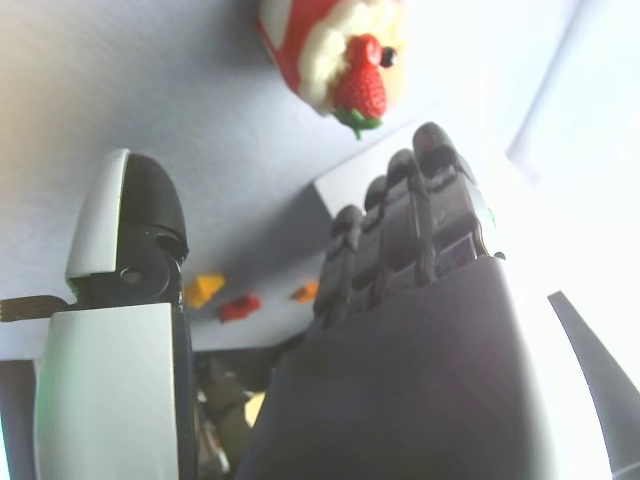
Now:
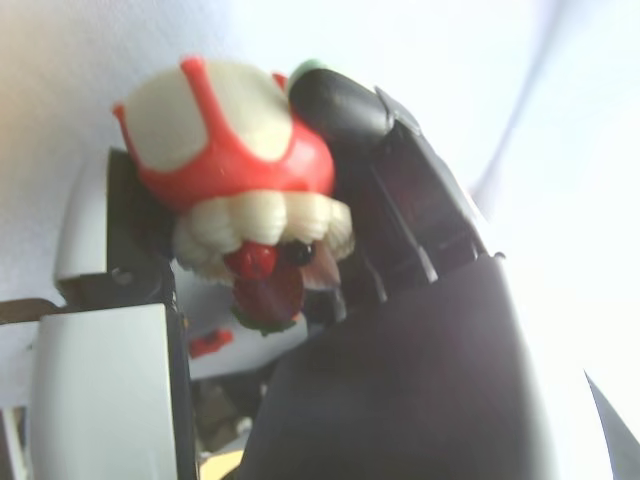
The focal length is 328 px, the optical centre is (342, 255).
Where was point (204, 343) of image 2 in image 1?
[234, 306]
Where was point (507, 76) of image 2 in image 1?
[545, 32]
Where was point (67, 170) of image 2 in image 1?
[144, 94]
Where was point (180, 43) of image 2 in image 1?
out of view
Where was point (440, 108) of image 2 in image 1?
[480, 61]
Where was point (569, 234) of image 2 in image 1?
[598, 201]
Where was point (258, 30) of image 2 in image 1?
out of view
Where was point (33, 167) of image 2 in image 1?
[116, 87]
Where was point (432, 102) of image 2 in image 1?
[473, 54]
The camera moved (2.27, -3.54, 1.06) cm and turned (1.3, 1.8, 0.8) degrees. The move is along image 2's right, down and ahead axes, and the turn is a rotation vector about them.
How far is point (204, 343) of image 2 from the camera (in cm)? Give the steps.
Same point in image 1: (234, 306)
Lens distortion: small
Corrected for the turn = (234, 306) rotated by (-1.3, -1.8, -0.8) degrees = (223, 316)
Disparity in y = 316 − 343 = -27 px
Pixels from centre = 316 − 255 = 61 px
Depth = (focal length × move down − pixels from centre × move ahead) / disparity = (328 × (-3.54) − 61 × 1.06) / (-27) = (-1161.12 − 64.66) / (-27) = -1225.78 / (-27) = 45.4 cm
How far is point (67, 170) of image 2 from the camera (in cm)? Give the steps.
Same point in image 1: (144, 94)
Lens distortion: small
Corrected for the turn = (144, 94) rotated by (-1.3, -1.8, -0.8) degrees = (130, 103)
Disparity in y = 103 − 170 = -67 px
Pixels from centre = 103 − 255 = -152 px
Depth = (focal length × move down − pixels from centre × move ahead) / disparity = (328 × (-3.54) − (-152) × 1.06) / (-67) = (-1161.12 − (-161.12)) / (-67) = -1000 / (-67) = 14.9 cm
